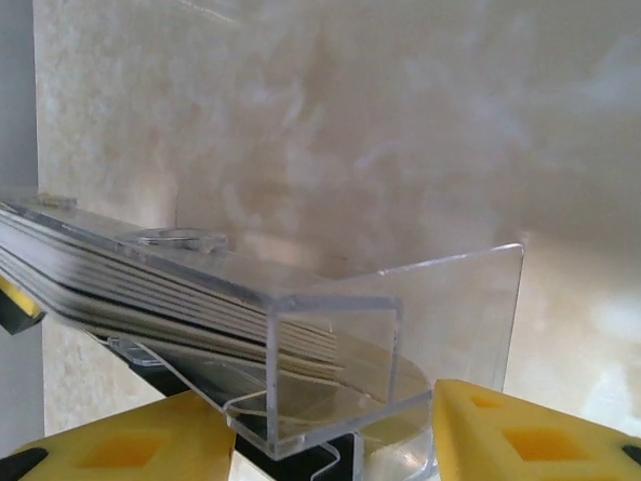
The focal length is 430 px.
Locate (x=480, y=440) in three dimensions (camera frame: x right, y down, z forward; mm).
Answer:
(25, 31, 65)

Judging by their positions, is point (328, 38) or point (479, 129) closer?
point (479, 129)

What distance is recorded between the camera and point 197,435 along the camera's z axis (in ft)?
0.23

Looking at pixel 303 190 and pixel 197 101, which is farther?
pixel 197 101

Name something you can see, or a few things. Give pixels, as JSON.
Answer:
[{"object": "clear plastic stand", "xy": [450, 302]}]

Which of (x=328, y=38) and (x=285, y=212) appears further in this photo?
(x=285, y=212)

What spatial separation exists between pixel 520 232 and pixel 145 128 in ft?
0.79

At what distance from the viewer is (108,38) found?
1.004 ft

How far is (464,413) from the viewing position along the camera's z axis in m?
0.07

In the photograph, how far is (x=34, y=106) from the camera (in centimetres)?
47.0

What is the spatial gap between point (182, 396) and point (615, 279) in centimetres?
10.9

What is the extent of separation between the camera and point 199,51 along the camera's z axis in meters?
0.23

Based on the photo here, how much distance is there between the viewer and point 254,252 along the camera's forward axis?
0.21 meters

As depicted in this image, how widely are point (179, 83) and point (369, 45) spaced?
0.439 feet

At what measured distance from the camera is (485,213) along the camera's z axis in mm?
131

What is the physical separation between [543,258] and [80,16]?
38.0 centimetres

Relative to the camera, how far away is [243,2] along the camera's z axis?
0.20m

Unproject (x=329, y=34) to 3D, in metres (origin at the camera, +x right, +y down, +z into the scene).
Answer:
(0.004, -0.082, 0.169)
